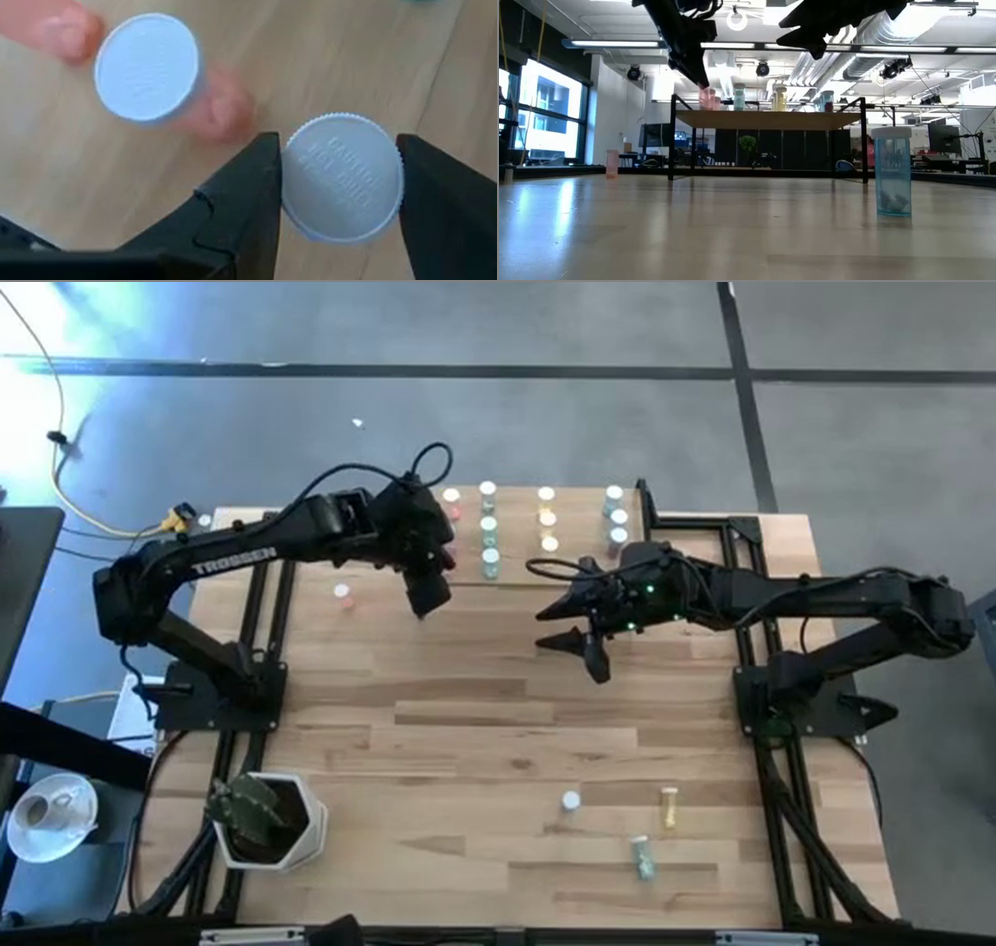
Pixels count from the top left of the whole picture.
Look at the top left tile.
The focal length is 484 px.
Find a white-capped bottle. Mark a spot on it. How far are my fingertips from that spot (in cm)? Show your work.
Where the fingertips would meet: pixel (347, 158), depth ≈ 11.0 cm
White-capped bottle: pixel (341, 179), depth ≈ 9.8 cm
Forward = object depth - fingertip depth = 9.8 - 11.0 = -1.2 cm
Right of the fingertips ≈ -0.2 cm
Down from the fingertips ≈ 0.2 cm
Straight-line distance = sqrt(forward^2 + right^2 + down^2) = sqrt((-1.2)^2 + (-0.2)^2 + 0.2^2) = 1.2 cm
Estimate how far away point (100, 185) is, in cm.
17.0
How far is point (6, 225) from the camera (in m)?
0.160
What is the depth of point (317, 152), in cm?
10.0
